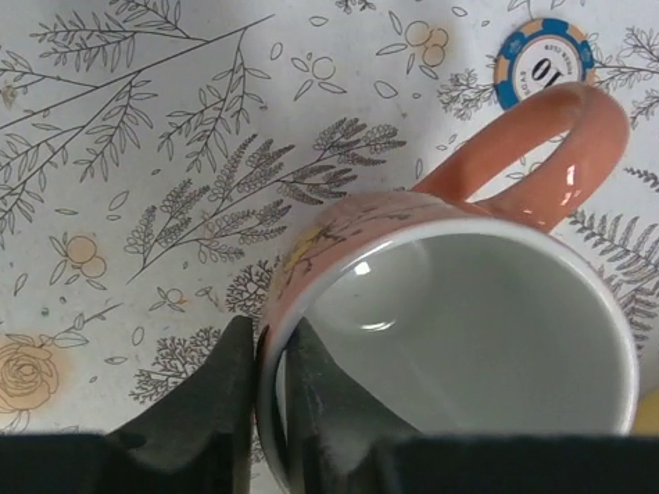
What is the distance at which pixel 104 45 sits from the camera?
193 millimetres

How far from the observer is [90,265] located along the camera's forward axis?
205mm

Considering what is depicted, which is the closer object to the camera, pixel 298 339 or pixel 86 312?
pixel 298 339

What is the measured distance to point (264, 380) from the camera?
0.380ft

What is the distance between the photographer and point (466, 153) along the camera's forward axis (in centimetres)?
16.5

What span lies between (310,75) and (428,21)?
47 millimetres

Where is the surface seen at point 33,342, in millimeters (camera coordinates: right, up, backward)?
(-106, -34, -205)

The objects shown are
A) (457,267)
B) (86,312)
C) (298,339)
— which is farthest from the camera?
(86,312)

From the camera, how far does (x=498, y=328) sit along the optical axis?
6.62 inches

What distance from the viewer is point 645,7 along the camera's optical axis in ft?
0.792

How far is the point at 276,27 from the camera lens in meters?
0.206

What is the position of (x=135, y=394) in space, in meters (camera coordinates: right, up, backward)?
(-0.073, -0.055, -0.218)

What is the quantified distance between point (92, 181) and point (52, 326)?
0.179 ft

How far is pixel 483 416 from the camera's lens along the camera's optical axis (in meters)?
0.165

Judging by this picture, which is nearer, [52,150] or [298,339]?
[298,339]

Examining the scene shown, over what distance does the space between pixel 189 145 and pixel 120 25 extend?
0.045 metres

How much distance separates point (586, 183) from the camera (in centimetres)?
14.0

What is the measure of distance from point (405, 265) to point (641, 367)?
0.478 feet

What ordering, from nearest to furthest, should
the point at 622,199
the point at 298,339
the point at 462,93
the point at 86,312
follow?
1. the point at 298,339
2. the point at 86,312
3. the point at 462,93
4. the point at 622,199

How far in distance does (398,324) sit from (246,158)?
78 mm

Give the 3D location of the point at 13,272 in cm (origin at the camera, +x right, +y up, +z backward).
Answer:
(-11.0, -0.9, -19.9)

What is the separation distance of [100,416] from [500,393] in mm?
143
